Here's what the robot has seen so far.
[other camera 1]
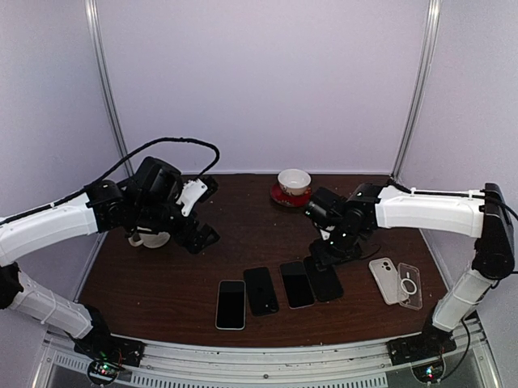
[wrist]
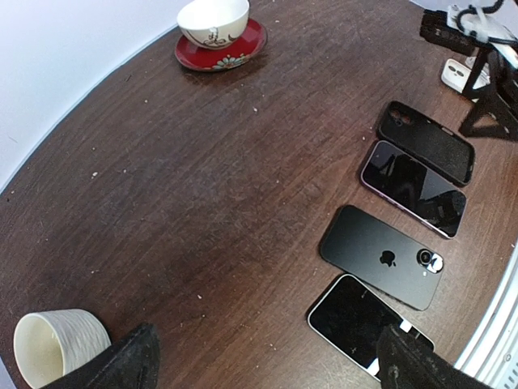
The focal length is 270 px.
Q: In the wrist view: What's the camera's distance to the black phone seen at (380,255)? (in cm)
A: It's roughly 28.2 cm from the lens.
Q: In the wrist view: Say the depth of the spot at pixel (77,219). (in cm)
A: Around 32.4 cm.
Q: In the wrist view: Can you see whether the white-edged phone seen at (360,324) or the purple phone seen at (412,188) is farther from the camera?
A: The purple phone is deeper.
